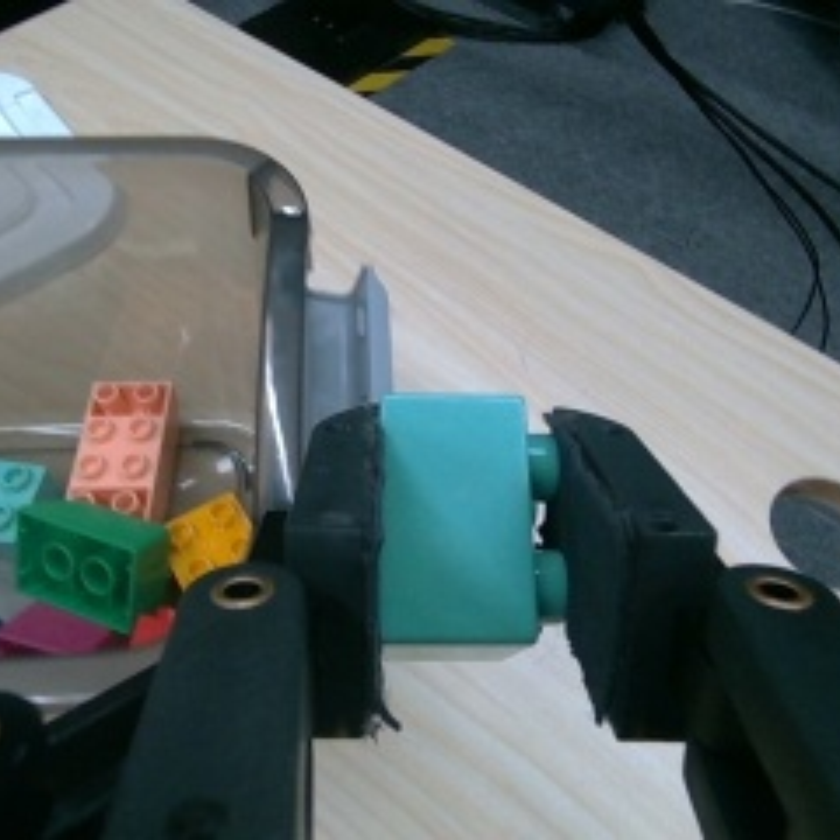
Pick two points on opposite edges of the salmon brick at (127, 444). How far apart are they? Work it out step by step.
Actual size ≈ 3.5 cm
Endpoints: (83, 434), (175, 455)
Apparent size = √((175 − 83)² + (455 − 434)²) = 94 px
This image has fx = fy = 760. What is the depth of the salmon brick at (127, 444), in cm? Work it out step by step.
Distance = focal length × actual size ÷ apparent size = 760 × 3.5 ÷ 94 = 28.3 cm
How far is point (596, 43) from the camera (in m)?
1.600
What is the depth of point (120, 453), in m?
0.288
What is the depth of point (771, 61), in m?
1.587
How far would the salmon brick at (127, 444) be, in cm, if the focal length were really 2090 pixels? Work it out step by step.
Distance = focal length × actual size ÷ apparent size = 2090 × 3.5 ÷ 94 = 77.8 cm
